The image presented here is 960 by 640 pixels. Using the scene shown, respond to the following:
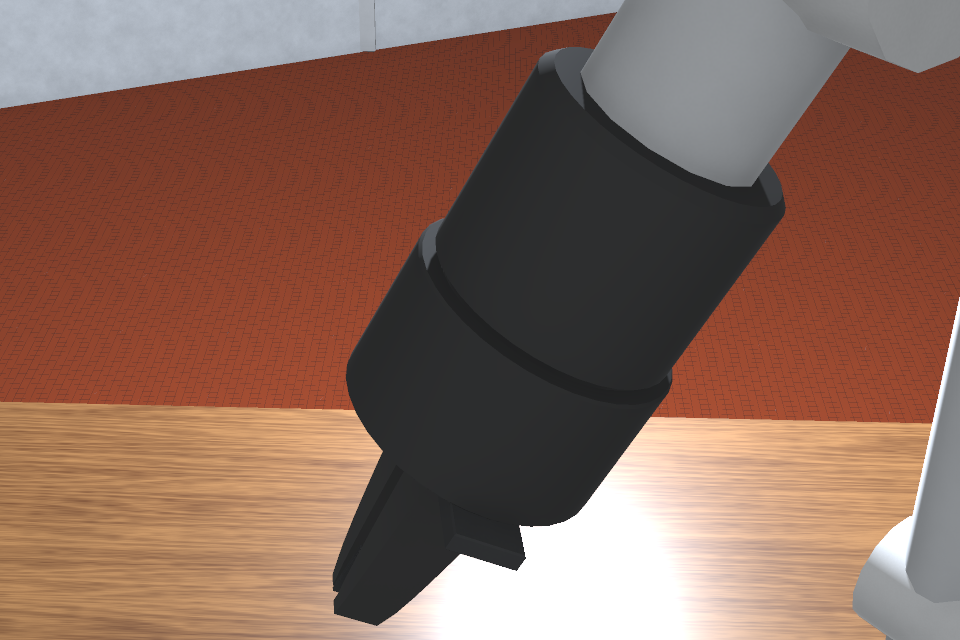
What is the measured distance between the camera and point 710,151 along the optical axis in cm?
33.4

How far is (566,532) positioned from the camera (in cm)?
103.1

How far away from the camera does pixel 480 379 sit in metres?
0.355

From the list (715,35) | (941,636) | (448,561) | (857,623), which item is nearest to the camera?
(715,35)

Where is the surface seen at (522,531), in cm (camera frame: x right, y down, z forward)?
(3.1, 15.6, 103.1)

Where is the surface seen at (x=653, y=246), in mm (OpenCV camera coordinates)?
(41, -18, 335)

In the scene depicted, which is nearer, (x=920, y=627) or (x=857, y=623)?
(x=920, y=627)

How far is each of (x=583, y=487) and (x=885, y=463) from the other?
781mm

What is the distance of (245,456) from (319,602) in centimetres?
17.5

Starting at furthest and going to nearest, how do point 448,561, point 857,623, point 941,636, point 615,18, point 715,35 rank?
point 857,623, point 941,636, point 448,561, point 615,18, point 715,35

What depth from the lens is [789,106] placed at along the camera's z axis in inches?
13.12

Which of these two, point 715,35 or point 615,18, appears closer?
point 715,35

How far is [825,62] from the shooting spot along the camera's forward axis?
32.9 cm

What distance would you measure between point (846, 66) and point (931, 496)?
326.0cm

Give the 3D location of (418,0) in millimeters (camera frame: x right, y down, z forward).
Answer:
(-168, -875, 3834)

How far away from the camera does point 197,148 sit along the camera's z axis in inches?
131.16

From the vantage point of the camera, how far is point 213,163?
3.267 m

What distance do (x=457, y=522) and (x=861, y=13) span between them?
16.3 centimetres

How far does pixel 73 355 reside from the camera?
8.544 feet

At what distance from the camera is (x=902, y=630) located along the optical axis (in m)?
0.777

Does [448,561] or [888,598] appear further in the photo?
[888,598]

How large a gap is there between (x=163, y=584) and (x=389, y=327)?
661 millimetres

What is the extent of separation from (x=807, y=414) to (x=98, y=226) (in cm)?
154.2
